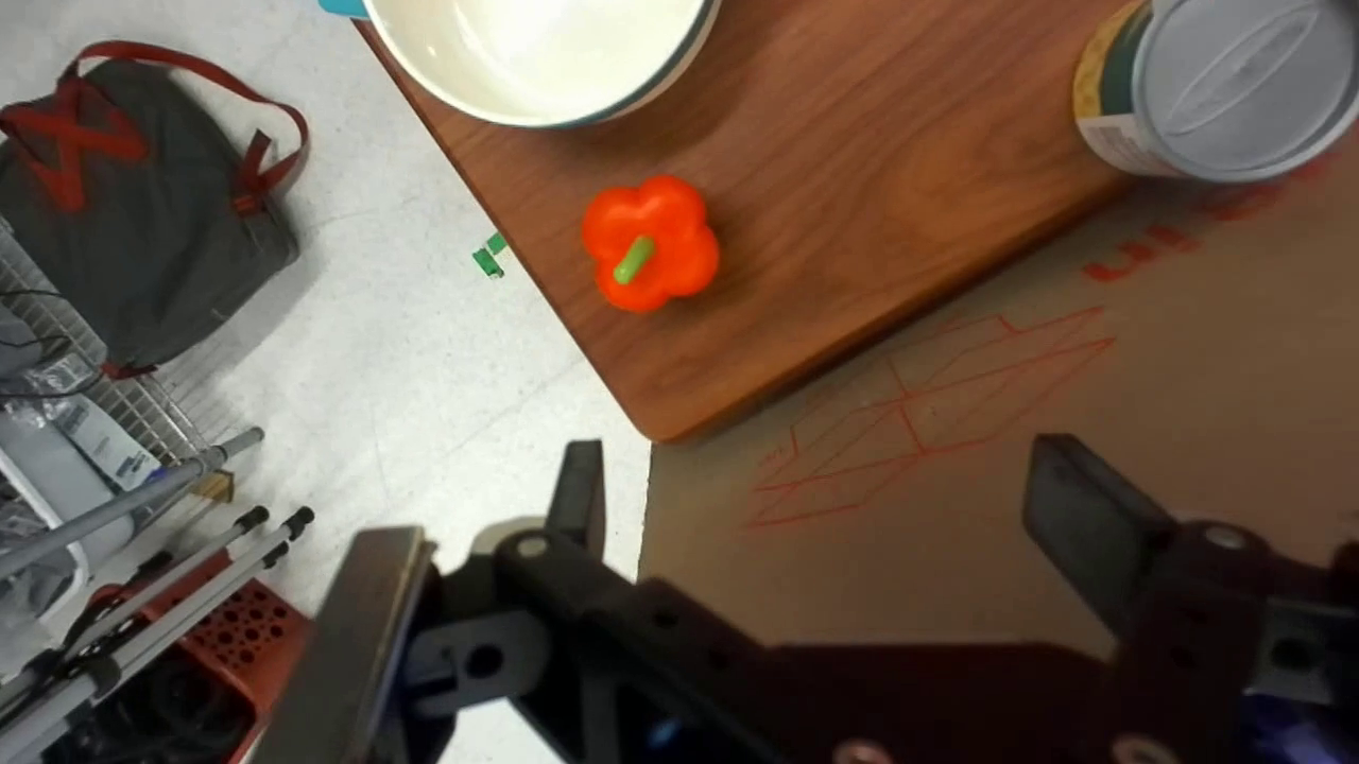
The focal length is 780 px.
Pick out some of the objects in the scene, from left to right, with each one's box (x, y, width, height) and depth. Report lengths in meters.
- gray backpack: [0, 41, 308, 337], 0.978 m
- wire shelf rack: [0, 221, 208, 243], 1.095 m
- white plastic bin: [0, 411, 135, 201], 1.028 m
- red plastic basket: [89, 552, 222, 212], 1.160 m
- white bowl: [364, 0, 356, 127], 0.310 m
- orange bell pepper: [583, 176, 136, 136], 0.270 m
- metal tin can: [1072, 0, 287, 183], 0.226 m

